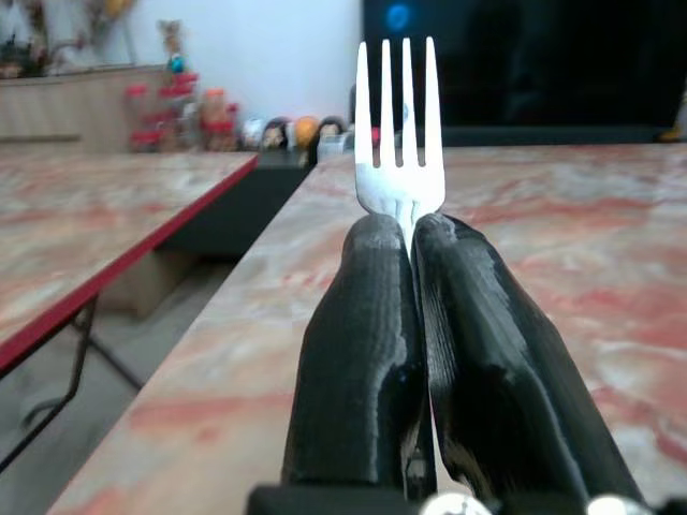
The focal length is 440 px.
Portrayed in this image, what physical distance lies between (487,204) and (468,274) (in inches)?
21.31

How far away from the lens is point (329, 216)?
570mm

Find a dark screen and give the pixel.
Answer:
(537, 64)

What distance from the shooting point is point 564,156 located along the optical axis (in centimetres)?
82.8

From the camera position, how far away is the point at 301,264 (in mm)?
444

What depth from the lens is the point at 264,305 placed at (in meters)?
0.38

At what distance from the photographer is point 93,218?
25.03 inches

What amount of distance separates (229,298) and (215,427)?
0.15m

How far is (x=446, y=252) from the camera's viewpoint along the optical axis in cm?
7.5

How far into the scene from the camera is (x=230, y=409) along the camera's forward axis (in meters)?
0.27

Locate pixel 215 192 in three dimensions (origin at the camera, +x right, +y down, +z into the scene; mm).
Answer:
(-224, -103, 767)

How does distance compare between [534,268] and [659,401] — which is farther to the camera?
[534,268]

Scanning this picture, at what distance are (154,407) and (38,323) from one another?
20.3 centimetres

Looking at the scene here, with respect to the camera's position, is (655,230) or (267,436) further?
(655,230)

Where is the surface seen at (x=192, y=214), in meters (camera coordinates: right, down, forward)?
(-0.235, -0.058, 0.683)

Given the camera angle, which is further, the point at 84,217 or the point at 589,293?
the point at 84,217

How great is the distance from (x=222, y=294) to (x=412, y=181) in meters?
0.32

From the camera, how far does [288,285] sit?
1.331 ft
